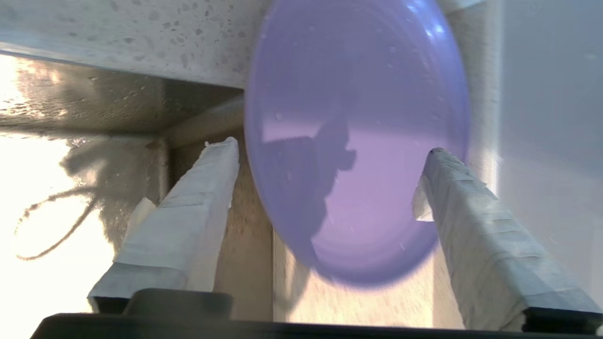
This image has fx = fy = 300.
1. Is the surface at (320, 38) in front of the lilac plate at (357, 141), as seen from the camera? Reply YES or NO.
YES
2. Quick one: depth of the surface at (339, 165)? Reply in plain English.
From where the picture was taken, the surface at (339, 165) is about 19.2 cm away.
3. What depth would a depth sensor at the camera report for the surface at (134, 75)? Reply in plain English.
By my estimate, the surface at (134, 75) is 14.1 cm from the camera.
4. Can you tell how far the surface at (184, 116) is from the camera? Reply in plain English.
By my estimate, the surface at (184, 116) is 24.7 cm from the camera.
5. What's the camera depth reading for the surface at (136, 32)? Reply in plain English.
The distance between the lens and the surface at (136, 32) is 13.6 cm.
